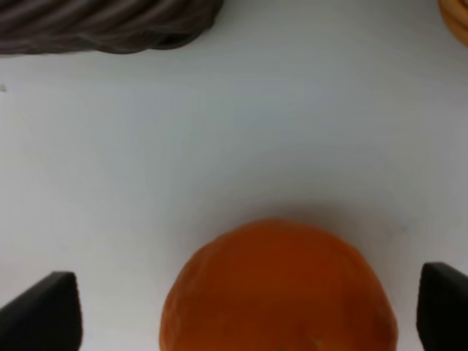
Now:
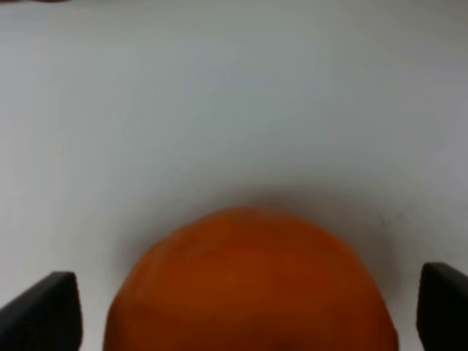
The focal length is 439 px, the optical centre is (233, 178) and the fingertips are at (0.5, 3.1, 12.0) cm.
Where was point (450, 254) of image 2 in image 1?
[450, 258]
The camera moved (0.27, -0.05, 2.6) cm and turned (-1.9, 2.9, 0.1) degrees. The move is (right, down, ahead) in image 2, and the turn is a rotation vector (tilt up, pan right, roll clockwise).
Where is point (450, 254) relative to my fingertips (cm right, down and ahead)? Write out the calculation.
Same point in image 1: (450, 258)
Lens distortion: small
Corrected for the turn = (450, 258) rotated by (1.9, -2.9, -0.1) degrees = (422, 241)
Shift in x = 422 - 450 = -28 px
Pixels from centre = 422 - 233 = 189 px
Depth = (focal length * move right - pixels from centre * move ahead) / shift = (439 * 0.27 - 189 * 2.6) / (-28) = (118.53 - 491.4) / (-28) = -372.87 / (-28) = 13.3 cm
Right of the camera = (x - centre x) * depth / focal length = (450 - 233) * 13.3 / 439 = 6.6 cm
Down from the camera = (y - centre y) * depth / focal length = (254 - 178) * 13.3 / 439 = 2.3 cm
From the fingertips = (right, down, depth) - fingertips = (6.6, 2.3, 13.3) - (0.5, 3.1, 12.0) = (6.1, -0.8, 1.3) cm
If I closed now, would that point be between the fingertips? no
